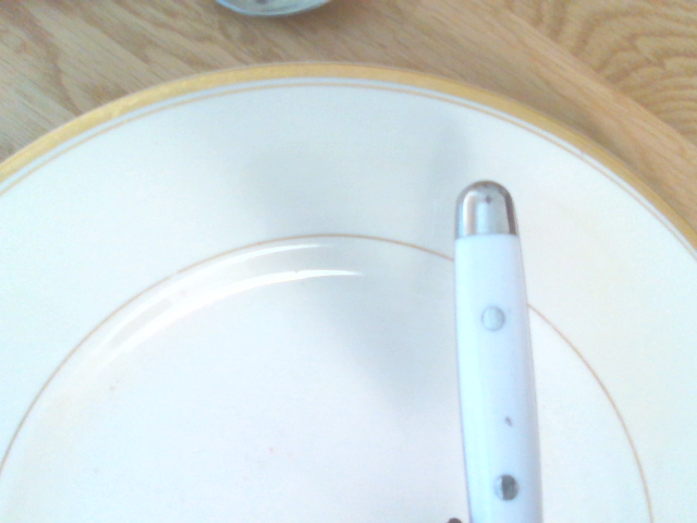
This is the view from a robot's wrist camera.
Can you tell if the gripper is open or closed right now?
No, the gripper isn't clearly visible.
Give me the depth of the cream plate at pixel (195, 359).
Approx. 7.3 in.
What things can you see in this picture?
I can see a gold-rimmed plate, a white handle with a metal end, a wooden surface, and part of a shiny, rounded object at the top edge.
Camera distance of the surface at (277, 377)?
Approx. 7.3 in.
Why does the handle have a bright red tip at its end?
It doesn't; the tip is silver metal.
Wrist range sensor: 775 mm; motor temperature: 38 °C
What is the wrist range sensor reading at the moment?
The wrist range sensor reads 775 mm.
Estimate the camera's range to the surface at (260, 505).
Approx. 7.2 in.
